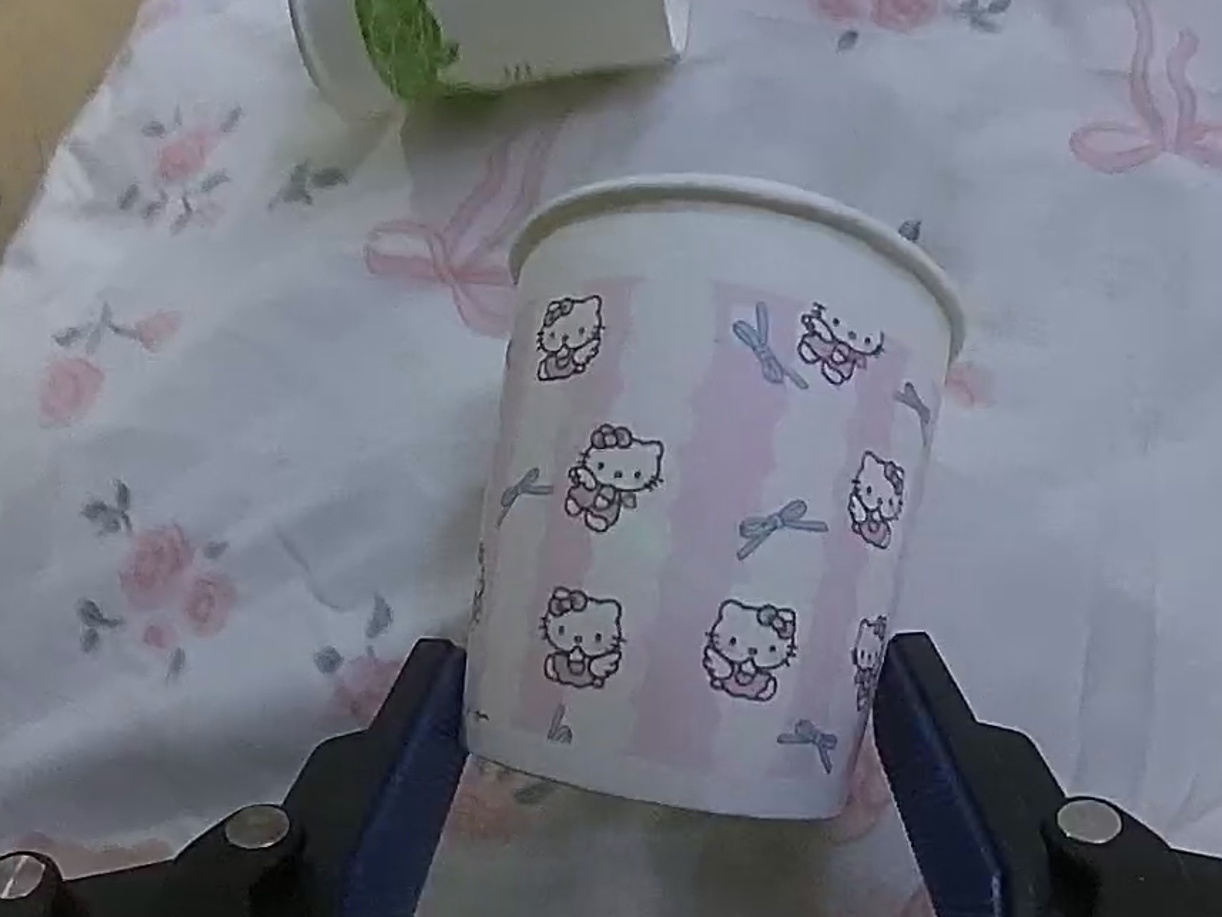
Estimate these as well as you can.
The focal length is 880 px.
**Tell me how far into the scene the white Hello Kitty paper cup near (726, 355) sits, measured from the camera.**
0.096 m.

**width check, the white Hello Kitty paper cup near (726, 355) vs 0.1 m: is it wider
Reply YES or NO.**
NO.

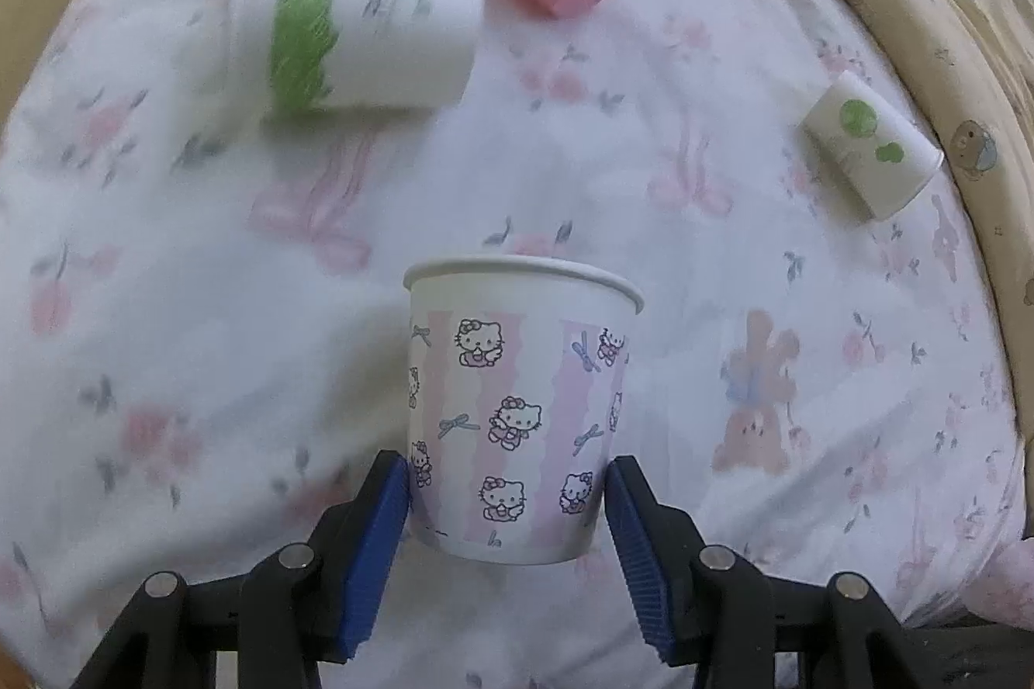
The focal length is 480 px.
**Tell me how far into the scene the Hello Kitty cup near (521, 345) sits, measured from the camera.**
0.101 m.

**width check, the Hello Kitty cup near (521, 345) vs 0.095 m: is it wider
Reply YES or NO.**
NO.

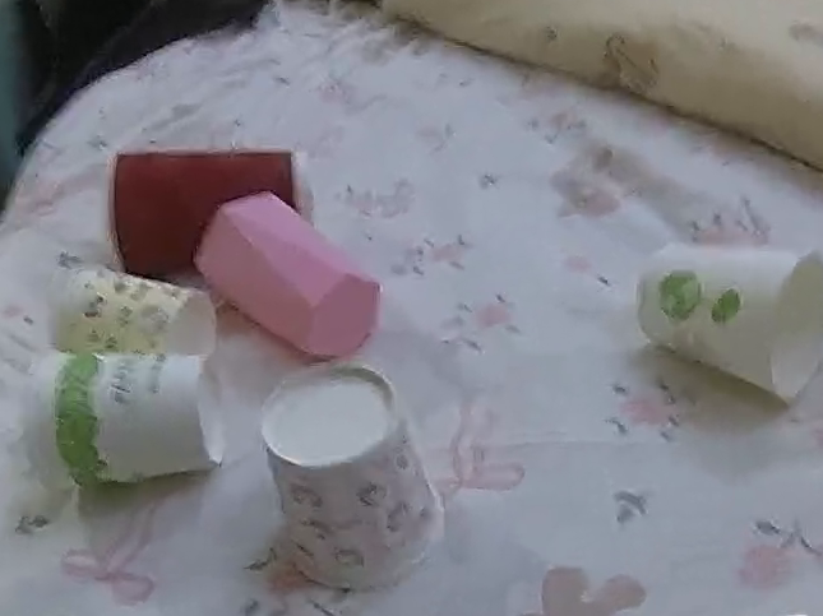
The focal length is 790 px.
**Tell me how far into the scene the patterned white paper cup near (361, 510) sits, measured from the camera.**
0.289 m.

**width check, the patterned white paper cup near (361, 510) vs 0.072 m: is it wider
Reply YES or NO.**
NO.

